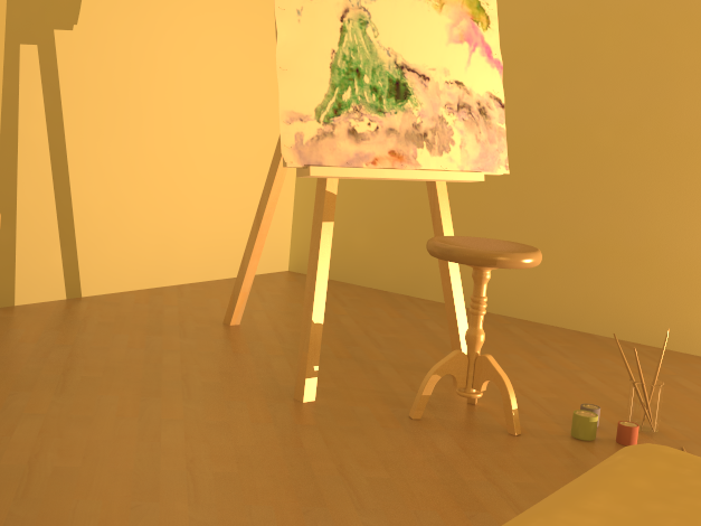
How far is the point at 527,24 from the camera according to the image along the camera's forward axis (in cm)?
471

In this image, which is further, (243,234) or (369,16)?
(243,234)

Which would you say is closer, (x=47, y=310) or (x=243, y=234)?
(x=47, y=310)

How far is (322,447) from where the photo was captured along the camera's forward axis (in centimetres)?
275

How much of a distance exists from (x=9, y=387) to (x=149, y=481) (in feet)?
2.75

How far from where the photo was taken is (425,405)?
3090mm

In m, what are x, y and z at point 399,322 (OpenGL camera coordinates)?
(0.22, -0.27, -4.49)

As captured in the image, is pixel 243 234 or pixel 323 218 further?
pixel 243 234

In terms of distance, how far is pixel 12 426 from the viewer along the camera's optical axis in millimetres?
2652

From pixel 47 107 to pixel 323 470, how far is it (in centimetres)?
225

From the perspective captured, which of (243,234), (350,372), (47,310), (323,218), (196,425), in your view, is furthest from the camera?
(243,234)

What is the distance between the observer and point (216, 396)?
3.11 meters

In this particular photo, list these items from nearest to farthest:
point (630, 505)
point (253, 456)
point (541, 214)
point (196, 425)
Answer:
point (630, 505), point (253, 456), point (196, 425), point (541, 214)

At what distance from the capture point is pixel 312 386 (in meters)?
3.17

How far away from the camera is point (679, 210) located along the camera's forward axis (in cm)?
439

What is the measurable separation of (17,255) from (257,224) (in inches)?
40.7

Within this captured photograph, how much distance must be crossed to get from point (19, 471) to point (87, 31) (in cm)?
238

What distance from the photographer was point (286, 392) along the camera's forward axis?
127 inches

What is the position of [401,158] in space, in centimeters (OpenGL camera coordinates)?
(17, 35, -336)

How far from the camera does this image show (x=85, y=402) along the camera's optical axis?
2925 mm

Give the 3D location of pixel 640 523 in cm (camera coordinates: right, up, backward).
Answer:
(37, -33, -131)

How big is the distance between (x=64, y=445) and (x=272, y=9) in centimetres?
319

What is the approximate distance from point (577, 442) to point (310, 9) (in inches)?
61.5
